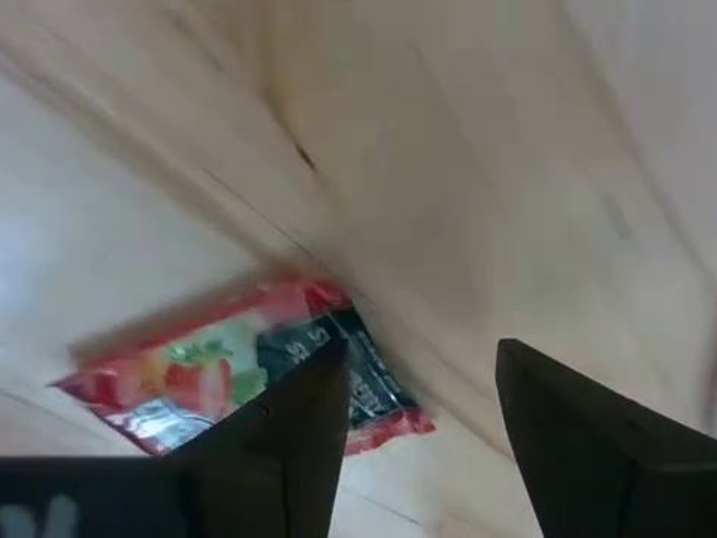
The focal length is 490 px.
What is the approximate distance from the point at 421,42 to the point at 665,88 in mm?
45

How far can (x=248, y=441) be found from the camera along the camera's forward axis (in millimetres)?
62

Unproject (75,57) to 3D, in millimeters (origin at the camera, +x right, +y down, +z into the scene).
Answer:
(-46, -35, 81)

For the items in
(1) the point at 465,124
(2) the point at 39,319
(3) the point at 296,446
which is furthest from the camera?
(2) the point at 39,319

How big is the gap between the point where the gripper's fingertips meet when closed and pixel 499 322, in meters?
0.021

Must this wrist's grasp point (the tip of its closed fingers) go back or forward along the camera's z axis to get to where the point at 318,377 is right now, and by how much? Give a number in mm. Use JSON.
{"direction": "back", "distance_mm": 24}

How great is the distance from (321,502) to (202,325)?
0.052 metres

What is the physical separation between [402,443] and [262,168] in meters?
0.092

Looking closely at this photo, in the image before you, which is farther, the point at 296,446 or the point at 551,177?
the point at 551,177

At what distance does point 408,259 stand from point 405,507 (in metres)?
0.102

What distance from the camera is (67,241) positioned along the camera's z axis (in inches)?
3.99

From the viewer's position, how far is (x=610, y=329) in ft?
0.385

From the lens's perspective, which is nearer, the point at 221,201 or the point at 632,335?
the point at 221,201

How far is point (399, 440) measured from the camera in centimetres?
14.2

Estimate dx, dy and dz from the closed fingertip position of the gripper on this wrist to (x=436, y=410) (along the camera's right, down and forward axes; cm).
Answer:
(0.7, 2.0, 2.5)

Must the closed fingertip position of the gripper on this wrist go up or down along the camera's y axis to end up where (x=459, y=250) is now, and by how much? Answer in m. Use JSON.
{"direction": "up", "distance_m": 0.023}

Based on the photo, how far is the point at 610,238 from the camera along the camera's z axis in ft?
0.335

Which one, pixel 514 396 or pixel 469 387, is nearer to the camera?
pixel 514 396

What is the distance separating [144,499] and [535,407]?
67 mm

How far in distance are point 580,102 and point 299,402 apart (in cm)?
7.1

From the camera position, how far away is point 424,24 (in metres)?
0.078

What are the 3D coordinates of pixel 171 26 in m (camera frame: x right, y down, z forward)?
(-0.030, -0.039, 0.078)

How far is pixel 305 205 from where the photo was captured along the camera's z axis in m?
0.097

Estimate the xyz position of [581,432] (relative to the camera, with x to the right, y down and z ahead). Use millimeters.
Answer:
(32, 24, 69)

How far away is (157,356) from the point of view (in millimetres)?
117

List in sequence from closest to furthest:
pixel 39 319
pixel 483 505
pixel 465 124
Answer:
pixel 465 124 < pixel 39 319 < pixel 483 505

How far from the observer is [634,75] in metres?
0.083
